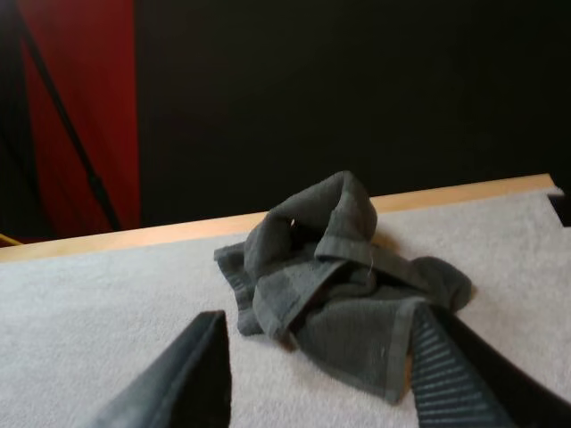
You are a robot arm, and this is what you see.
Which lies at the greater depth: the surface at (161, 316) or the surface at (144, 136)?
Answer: the surface at (144, 136)
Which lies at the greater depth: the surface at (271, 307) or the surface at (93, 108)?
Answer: the surface at (93, 108)
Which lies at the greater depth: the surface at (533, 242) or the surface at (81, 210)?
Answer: the surface at (81, 210)
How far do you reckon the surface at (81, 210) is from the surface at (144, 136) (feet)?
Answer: approx. 0.8 ft
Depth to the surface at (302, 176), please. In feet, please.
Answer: approx. 4.1 ft
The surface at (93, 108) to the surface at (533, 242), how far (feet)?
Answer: approx. 3.4 ft
